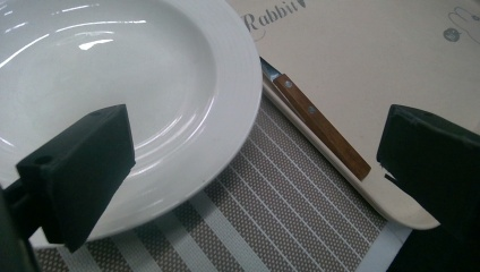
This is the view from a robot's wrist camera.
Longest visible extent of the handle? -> 0.098 m
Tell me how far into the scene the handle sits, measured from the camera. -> 0.181 m
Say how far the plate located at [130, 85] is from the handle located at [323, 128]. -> 0.143 m
